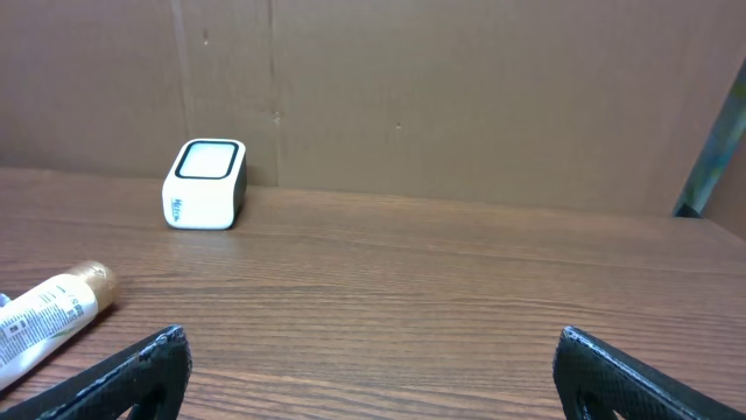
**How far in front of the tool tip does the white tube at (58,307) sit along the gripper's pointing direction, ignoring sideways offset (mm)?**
165

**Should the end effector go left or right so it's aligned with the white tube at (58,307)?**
left

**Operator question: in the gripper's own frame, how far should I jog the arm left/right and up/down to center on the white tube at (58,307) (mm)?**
left by 249 and down by 124

